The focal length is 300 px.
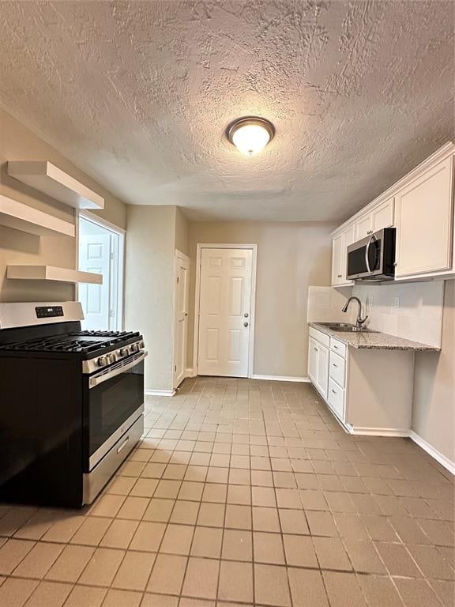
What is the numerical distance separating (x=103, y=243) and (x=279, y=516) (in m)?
3.29

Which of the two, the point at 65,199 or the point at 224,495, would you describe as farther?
the point at 65,199

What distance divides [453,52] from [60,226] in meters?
2.38

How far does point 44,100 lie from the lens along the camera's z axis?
170cm

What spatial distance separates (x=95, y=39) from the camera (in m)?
1.29

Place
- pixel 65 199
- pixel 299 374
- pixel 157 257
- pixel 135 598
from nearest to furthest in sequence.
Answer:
pixel 135 598
pixel 65 199
pixel 157 257
pixel 299 374

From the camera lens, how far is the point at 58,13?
1.18 metres

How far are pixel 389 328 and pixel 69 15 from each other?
3414 mm

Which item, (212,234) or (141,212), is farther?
(212,234)

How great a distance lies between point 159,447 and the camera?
2.45m

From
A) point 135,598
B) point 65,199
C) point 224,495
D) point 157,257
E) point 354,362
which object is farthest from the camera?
point 157,257

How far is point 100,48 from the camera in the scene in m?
1.34

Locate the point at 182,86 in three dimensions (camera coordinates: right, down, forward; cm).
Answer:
(-24, -114, 157)

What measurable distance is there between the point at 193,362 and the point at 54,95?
3594mm

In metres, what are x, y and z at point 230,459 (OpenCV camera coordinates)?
(0.02, 1.20, 2.31)

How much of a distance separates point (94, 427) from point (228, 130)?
204 cm

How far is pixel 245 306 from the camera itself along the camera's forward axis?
14.8 ft

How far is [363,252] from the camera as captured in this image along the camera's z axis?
2.86 metres

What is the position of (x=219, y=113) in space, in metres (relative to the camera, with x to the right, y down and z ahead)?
(-0.05, -1.14, 1.80)

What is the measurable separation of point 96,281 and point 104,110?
130cm

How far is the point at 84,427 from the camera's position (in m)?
1.70

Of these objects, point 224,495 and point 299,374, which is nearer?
point 224,495

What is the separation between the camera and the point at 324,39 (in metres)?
1.27
